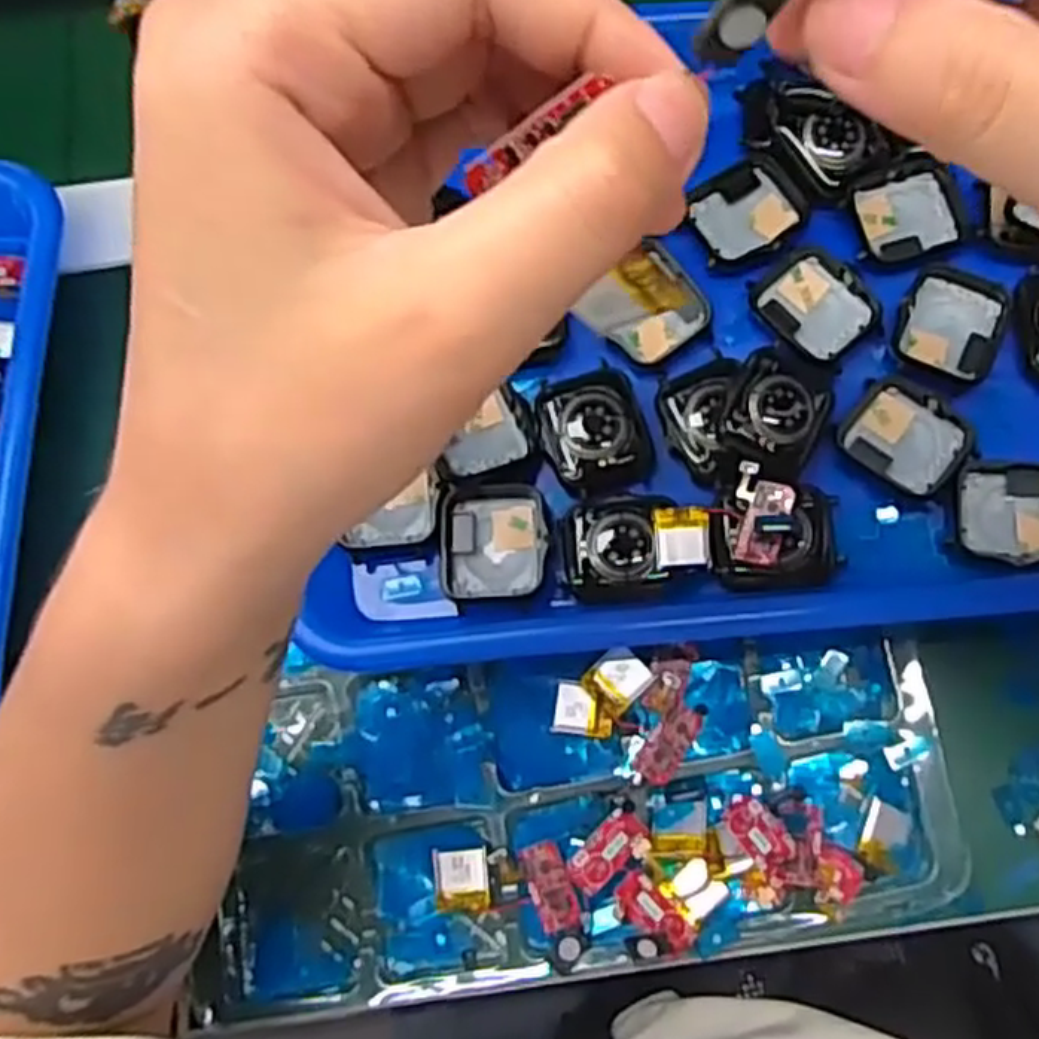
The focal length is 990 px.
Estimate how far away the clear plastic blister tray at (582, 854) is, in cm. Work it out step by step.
Edge pixels: (199, 973), (970, 879)
True size ≈ 27.0 cm
Size in the image = √((970 − 199)² + (973 − 879)²) = 777 px
Distance = focal length × true size / size in the image = 990 × 27.0 / 777 = 34.4 cm
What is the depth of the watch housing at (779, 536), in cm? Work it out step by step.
Edge pixels: (710, 535), (834, 535)
True size ≈ 4.4 cm
Size in the image = 834 − 710 = 124 px
Distance = focal length × true size / size in the image = 990 × 4.4 / 124 = 35.1 cm
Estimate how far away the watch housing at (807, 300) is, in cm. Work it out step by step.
Edge pixels: (779, 267), (851, 348)
True size ≈ 4.0 cm
Size in the image = √((851 − 779)² + (348 − 267)²) = 108 px
Distance = focal length × true size / size in the image = 990 × 4.0 / 108 = 36.7 cm
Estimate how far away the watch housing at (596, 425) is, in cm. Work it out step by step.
Edge pixels: (575, 378), (612, 491)
True size ≈ 4.2 cm
Size in the image = √((612 − 575)² + (491 − 378)²) = 119 px
Distance = focal length × true size / size in the image = 990 × 4.2 / 119 = 34.9 cm
